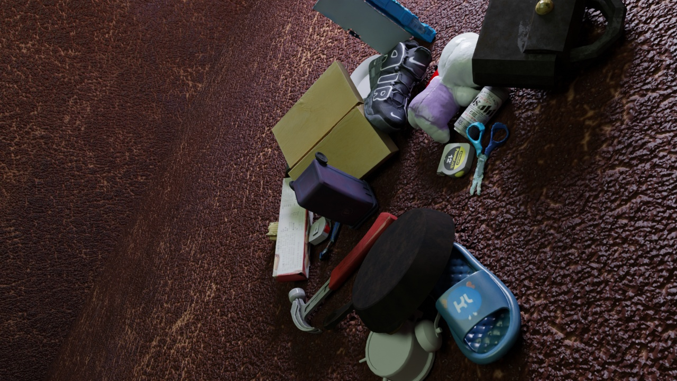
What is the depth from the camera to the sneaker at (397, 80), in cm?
102.2
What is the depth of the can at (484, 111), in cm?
84.7
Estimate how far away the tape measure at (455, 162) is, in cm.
86.6
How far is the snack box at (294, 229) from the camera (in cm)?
116.2
